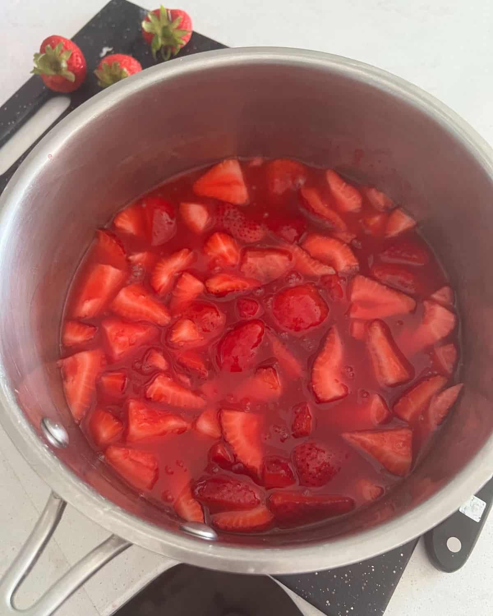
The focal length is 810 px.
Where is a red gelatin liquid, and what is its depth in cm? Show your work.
Location: (260, 343)
Edges: (63, 347), (457, 343)
Apparent span = sqrt((457 - 63)^2 + (347 - 343)^2) = 394 px
Real span ≈ 18.1 cm
Distance from the camera = focal length * real span / apparent span = 810 * 18.1 / 394 = 37.2 cm
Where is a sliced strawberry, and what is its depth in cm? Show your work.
Location: (307, 507)
Edges: (270, 507), (353, 505)
Apparent span = sqrt((353 - 270)^2 + (507 - 505)^2) = 83 px
Real span ≈ 3.6 cm
Distance from the camera = focal length * real span / apparent span = 810 * 3.6 / 83 = 35.1 cm
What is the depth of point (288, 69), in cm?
34.8
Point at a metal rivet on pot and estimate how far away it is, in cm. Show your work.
Location: (199, 530)
Edges: (180, 525), (217, 536)
Apparent span = sqrt((217 - 180)^2 + (536 - 525)^2) = 39 px
Real span ≈ 1.5 cm
Distance from the camera = focal length * real span / apparent span = 810 * 1.5 / 39 = 31.2 cm
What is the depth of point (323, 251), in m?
0.39
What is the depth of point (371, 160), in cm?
39.2
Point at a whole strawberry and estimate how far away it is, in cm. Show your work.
Location: (60, 64)
Edges: (45, 39), (75, 89)
Apparent span = sqrt((75 - 45)^2 + (89 - 39)^2) = 58 px
Real span ≈ 2.9 cm
Distance from the camera = focal length * real span / apparent span = 810 * 2.9 / 58 = 40.5 cm
